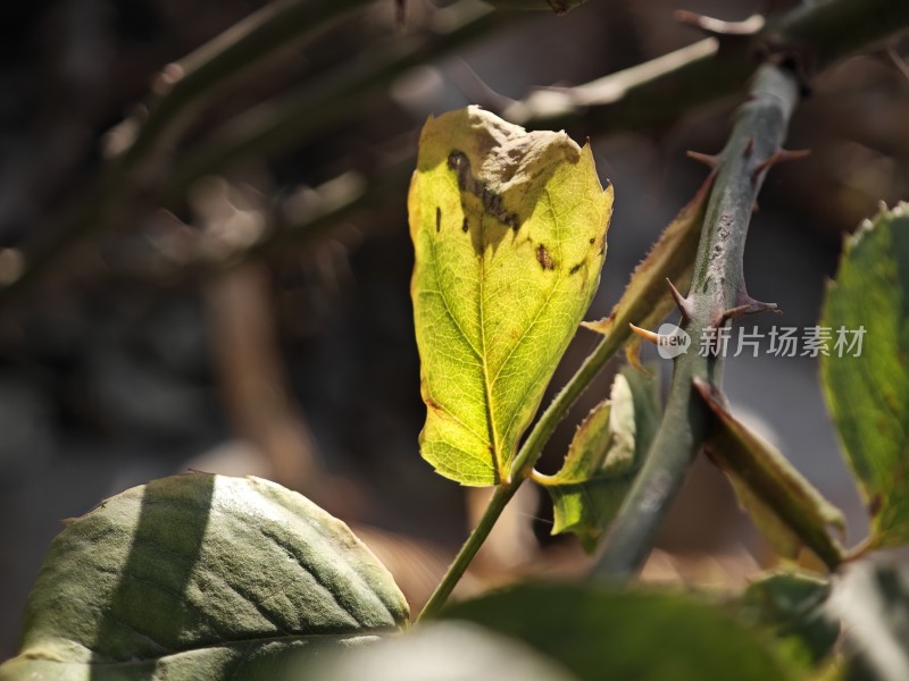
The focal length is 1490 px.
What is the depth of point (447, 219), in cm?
11.7
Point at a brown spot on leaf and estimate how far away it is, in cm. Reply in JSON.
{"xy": [481, 190], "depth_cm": 11.6}
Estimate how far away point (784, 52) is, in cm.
15.8
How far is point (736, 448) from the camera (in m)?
0.11
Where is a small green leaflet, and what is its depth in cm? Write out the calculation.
Pixel: (497, 280)
Endpoints: (473, 481), (514, 127)
Size in the image = √((514 - 473)² + (481 - 127)²) = 356 px
Physical size ≈ 2.8 cm
Distance from the camera = focal length × physical size / size in the image = 1490 × 2.8 / 356 = 11.7 cm
